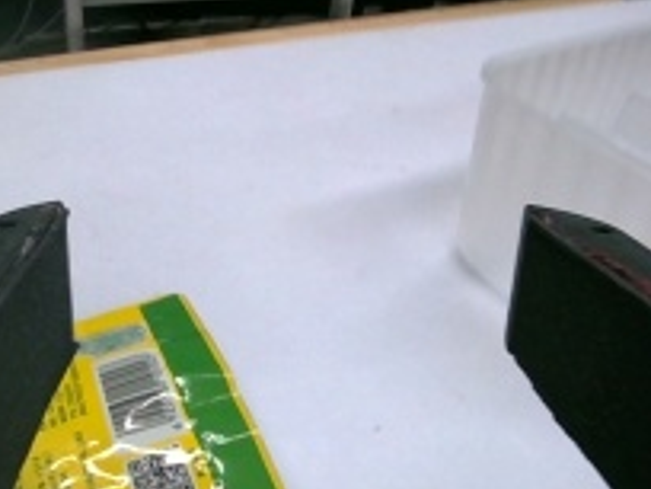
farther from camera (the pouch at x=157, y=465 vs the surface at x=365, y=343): surface at x=365, y=343
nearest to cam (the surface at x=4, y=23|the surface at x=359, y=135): surface at x=359, y=135
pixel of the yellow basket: Yellow basket not visible.
